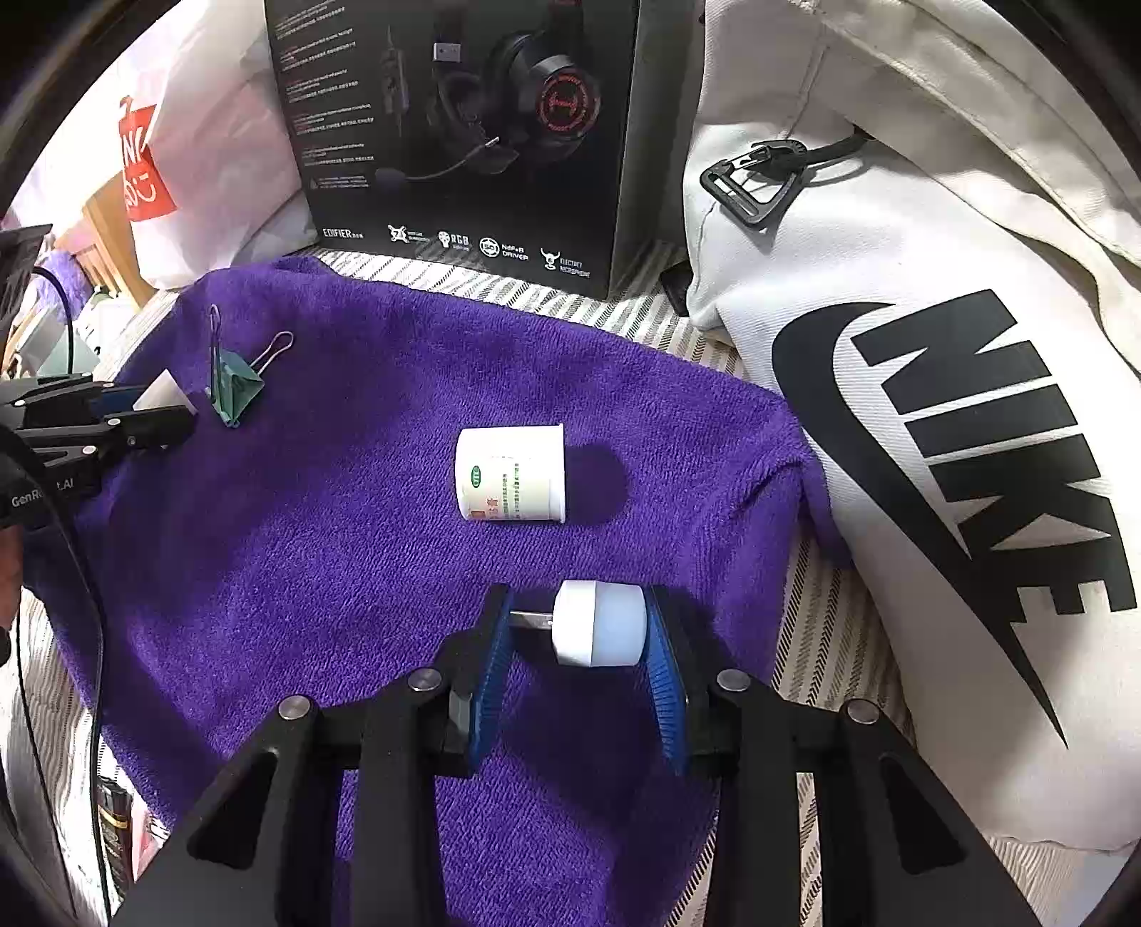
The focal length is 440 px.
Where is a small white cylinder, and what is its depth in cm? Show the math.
Pixel: (508, 471)
Edge pixels: (455, 476), (564, 473)
Apparent size = √((564 − 455)² + (476 − 473)²) = 109 px
Actual size ≈ 3.1 cm
Depth = focal length × actual size / apparent size = 440 × 3.1 / 109 = 12.5 cm
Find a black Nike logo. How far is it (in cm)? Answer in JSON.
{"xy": [940, 368], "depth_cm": 7.4}
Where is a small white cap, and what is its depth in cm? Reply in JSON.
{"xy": [600, 619], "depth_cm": 10.5}
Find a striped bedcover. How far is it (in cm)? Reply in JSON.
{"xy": [833, 654], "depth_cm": 12.6}
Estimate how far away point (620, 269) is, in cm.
19.8
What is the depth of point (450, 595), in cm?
12.9
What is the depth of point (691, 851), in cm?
7.0
